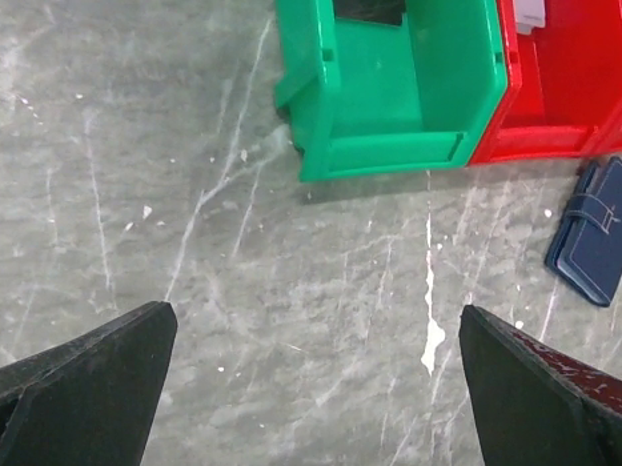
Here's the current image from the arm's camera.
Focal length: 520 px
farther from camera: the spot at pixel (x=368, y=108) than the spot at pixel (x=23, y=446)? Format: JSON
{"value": true}

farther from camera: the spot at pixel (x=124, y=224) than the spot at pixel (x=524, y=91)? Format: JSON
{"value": false}

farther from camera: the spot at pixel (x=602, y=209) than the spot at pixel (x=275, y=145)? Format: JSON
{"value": true}

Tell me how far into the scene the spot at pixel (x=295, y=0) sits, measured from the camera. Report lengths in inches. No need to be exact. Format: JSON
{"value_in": 12}

